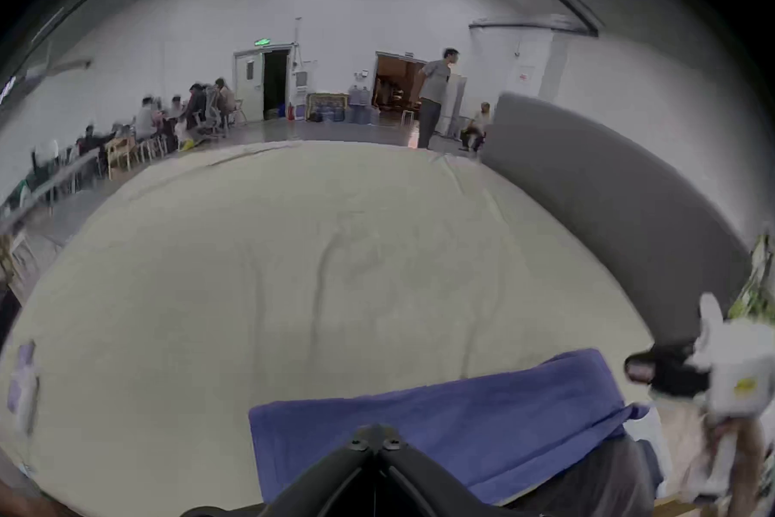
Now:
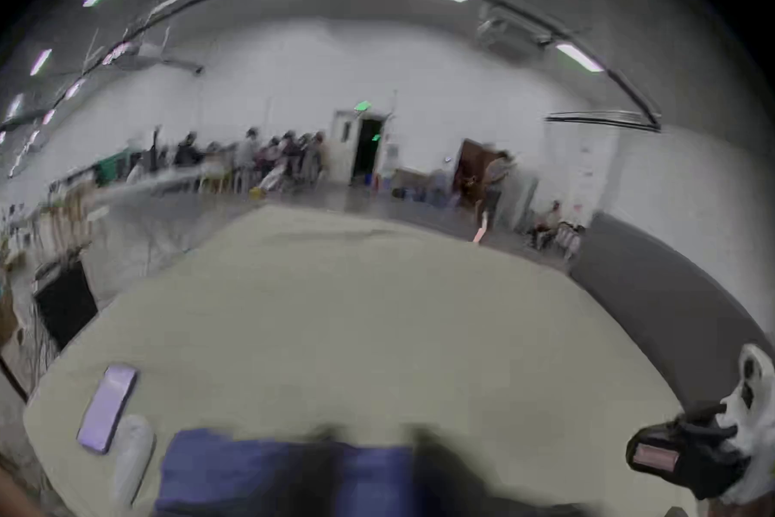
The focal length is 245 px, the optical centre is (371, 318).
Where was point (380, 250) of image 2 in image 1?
[245, 166]
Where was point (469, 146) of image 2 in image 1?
[386, 59]
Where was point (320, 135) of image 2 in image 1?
[220, 81]
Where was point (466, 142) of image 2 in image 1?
[381, 55]
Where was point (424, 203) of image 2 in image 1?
[345, 123]
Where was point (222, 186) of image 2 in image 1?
[130, 161]
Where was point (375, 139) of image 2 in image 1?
[283, 71]
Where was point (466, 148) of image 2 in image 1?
[383, 61]
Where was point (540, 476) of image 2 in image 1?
[371, 358]
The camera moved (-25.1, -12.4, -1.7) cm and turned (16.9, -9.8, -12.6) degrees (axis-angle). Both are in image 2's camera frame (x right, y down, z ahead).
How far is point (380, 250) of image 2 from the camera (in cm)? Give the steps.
Match in image 1: (245, 166)
Lens distortion: too large to triangulate
Estimated depth ~ 92.7 cm
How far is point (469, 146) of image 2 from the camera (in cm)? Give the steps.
Match in image 1: (386, 59)
Lens distortion: too large to triangulate
Estimated depth ~ 536.8 cm
